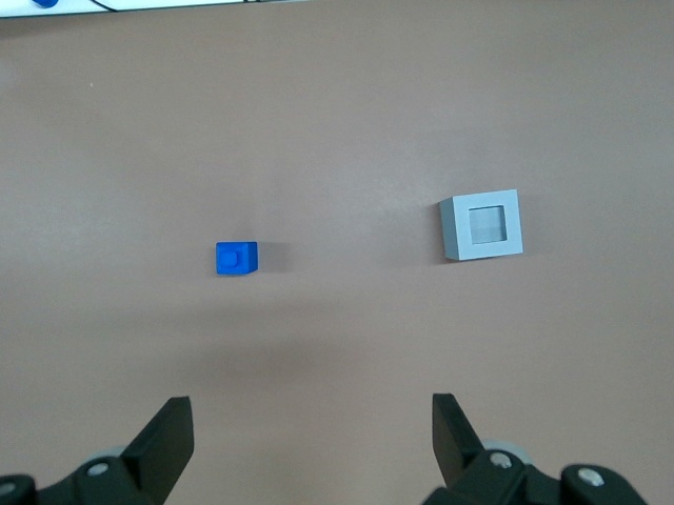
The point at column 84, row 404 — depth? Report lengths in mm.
~660 mm
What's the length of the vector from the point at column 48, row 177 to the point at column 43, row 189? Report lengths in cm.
~2.2 cm
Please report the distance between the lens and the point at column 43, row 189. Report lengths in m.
~0.648 m
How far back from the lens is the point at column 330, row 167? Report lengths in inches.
~25.4 in
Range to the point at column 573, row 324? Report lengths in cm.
~65.2 cm
